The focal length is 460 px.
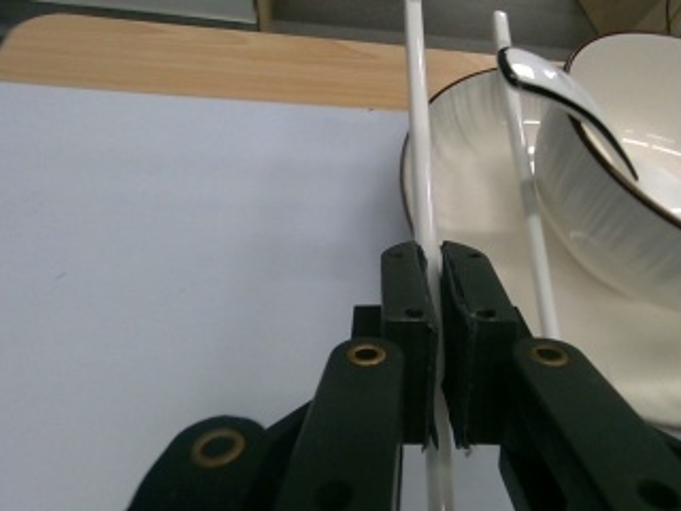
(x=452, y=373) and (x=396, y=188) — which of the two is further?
(x=396, y=188)

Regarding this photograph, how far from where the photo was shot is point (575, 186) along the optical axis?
139 mm

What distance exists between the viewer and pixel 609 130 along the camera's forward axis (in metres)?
0.137

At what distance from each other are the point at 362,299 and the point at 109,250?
9.8 cm

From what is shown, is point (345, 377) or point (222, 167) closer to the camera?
point (345, 377)

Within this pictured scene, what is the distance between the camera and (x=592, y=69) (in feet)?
0.546

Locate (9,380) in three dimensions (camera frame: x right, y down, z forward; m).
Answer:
(-0.103, 0.039, 0.154)

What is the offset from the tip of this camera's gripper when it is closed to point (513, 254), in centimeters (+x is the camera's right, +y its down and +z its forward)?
(5.2, -0.8, 7.5)

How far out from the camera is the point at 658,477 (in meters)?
0.045

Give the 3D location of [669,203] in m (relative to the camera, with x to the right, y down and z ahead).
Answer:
(0.135, -0.021, 0.177)

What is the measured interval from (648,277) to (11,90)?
0.276m

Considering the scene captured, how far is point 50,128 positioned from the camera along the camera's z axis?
8.49 inches

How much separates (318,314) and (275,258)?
3.0 centimetres

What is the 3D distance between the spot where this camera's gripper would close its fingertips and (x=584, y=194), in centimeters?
6.6

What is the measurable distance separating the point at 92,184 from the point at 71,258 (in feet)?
0.121

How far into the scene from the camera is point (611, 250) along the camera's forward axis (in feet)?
0.450

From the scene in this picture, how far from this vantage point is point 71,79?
26.5cm

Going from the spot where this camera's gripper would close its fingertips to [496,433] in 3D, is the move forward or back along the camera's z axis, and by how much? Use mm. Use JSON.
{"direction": "back", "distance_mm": 33}

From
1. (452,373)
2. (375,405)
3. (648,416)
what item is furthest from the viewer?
(648,416)

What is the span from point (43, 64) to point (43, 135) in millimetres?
85

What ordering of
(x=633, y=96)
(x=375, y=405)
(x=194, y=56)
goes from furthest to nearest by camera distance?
(x=194, y=56), (x=633, y=96), (x=375, y=405)

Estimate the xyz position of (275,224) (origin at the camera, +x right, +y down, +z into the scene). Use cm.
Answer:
(-2.7, -1.3, 19.6)

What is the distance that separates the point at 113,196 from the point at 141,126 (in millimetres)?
43

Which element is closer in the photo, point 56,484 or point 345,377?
point 345,377

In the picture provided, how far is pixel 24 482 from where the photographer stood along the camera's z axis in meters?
0.138

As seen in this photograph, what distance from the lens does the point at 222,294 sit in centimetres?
17.6

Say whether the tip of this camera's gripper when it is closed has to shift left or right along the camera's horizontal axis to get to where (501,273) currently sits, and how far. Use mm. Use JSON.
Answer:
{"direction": "right", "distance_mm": 45}
